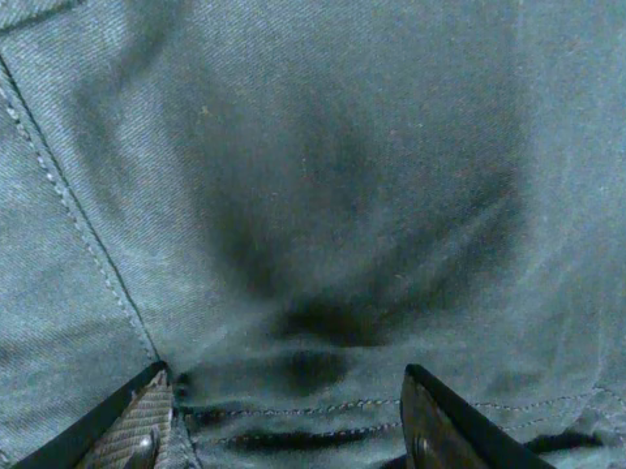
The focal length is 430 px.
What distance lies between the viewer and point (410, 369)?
9.0cm

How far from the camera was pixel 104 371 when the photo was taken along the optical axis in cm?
9.0

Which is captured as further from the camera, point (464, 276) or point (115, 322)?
point (464, 276)

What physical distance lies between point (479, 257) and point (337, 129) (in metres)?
0.05

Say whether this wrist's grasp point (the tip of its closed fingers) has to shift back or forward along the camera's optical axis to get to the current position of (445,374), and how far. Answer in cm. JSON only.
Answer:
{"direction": "forward", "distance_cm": 2.7}

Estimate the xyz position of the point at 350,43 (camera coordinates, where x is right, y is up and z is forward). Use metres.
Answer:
(0.007, 0.036, 0.080)

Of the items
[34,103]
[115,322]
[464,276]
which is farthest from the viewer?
[464,276]

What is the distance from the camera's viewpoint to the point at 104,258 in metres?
0.08

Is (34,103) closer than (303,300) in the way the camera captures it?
Yes

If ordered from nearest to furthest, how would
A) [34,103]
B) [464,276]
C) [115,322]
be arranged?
[34,103], [115,322], [464,276]

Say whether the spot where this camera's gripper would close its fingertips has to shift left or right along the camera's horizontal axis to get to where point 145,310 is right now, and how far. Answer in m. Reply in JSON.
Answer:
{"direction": "left", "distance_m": 0.029}

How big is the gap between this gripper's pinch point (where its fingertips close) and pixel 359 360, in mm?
25

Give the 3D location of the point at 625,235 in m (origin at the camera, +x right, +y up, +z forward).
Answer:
(0.087, 0.000, 0.122)

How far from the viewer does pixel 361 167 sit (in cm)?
9.0

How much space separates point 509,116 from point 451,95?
0.049ft

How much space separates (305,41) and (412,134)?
0.03m

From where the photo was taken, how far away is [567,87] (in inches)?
3.82

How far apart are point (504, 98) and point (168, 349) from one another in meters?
0.09

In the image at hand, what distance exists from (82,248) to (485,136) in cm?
8.7

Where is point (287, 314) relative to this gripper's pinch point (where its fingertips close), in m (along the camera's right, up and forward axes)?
(0.000, 0.015, 0.005)

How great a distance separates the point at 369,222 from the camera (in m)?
0.10

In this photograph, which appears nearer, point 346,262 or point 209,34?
point 209,34

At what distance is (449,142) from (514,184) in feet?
0.07

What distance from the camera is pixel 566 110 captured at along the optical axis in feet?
0.33

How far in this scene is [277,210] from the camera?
3.52 inches

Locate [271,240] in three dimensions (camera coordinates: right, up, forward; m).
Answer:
(-0.009, -0.001, 0.092)

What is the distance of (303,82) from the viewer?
81mm
